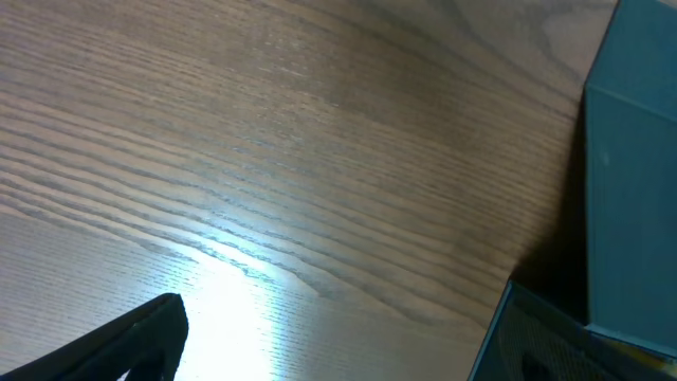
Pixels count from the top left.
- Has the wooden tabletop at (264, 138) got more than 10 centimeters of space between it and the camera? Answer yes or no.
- yes
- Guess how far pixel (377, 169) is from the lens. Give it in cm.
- It's 26.2 centimeters away.
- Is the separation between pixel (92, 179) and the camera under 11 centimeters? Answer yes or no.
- no
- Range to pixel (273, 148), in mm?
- About 253 millimeters.
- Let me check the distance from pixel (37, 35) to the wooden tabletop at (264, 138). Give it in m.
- Best guess: 0.164 meters.
